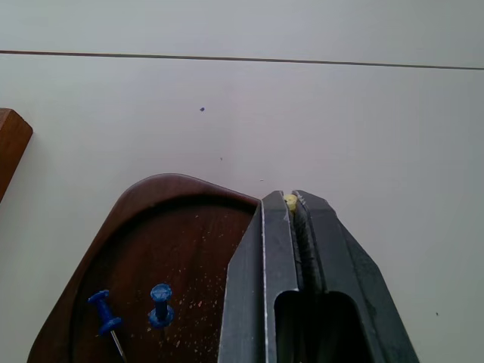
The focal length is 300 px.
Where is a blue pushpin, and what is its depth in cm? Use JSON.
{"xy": [160, 317], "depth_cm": 10.1}
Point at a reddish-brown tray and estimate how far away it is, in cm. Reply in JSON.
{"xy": [174, 230], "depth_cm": 11.6}
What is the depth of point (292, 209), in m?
0.09
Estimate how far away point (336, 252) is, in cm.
6.6
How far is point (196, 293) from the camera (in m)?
0.11
